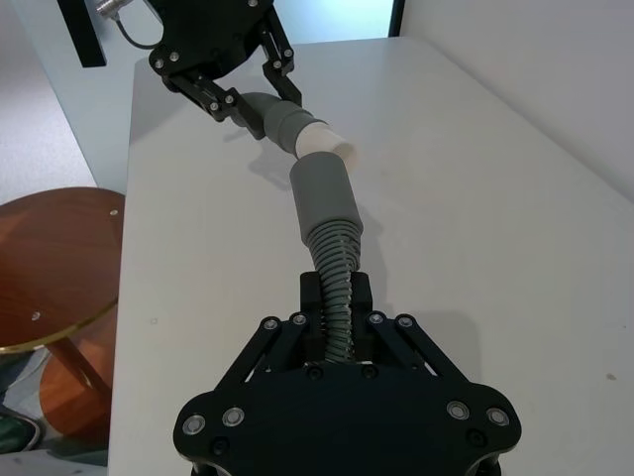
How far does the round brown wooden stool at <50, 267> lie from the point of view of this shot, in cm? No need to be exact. Approximately 82 cm.
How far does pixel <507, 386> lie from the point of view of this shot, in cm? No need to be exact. Approximately 28 cm.
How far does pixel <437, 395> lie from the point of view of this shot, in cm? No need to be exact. Approximately 11 cm.
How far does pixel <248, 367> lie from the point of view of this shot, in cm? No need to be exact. Approximately 14 cm.
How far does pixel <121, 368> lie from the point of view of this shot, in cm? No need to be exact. Approximately 30 cm.
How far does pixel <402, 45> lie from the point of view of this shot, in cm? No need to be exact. Approximately 70 cm.
